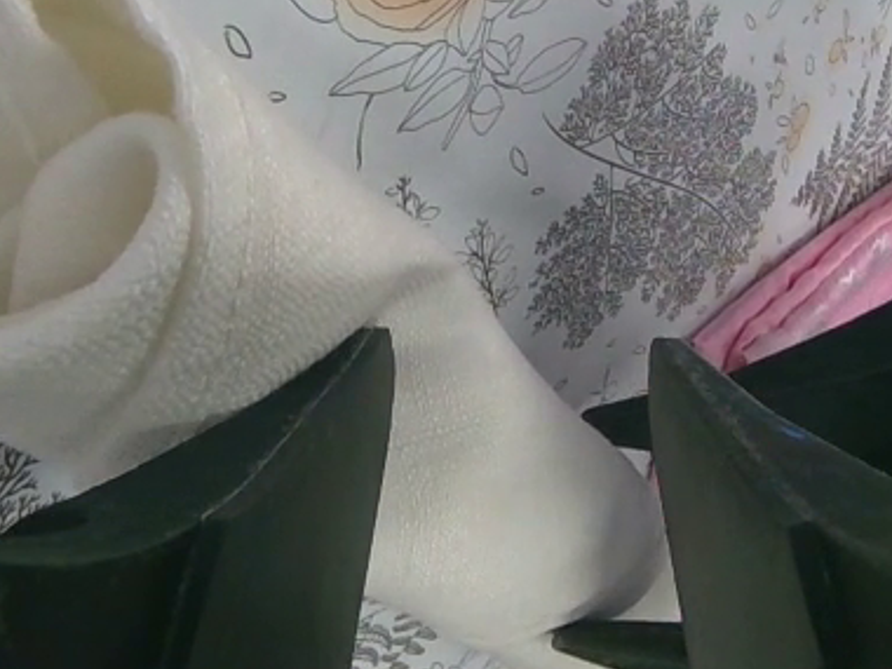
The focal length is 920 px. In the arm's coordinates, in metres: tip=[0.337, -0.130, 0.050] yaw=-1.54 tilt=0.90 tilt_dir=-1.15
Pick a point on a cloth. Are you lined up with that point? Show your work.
Cloth: pixel (64, 240)
Where the gripper would land if lowered straight down: (456, 321)
Offset right in the image ≈ -0.054 m
Offset up in the image ≈ 0.040 m
Image right, in the arm's axes = (cos(yaw), sin(yaw)) = (cos(-1.54), sin(-1.54)) = (0.031, -1.000)
Image up, in the arm's axes = (-sin(yaw), cos(yaw)) = (1.000, 0.031)
Move = offset right · image right + offset up · image up = -0.054 · (0.031, -1.000) + 0.040 · (1.000, 0.031) = (0.038, 0.055) m
Goal = tip + move = (0.337, -0.130) + (0.038, 0.055) = (0.375, -0.075) m
Distance to move = √(0.038² + 0.055²) = 0.067 m
Lined up (within 0.02 m)? 0.067 ≥ 0.02, so no
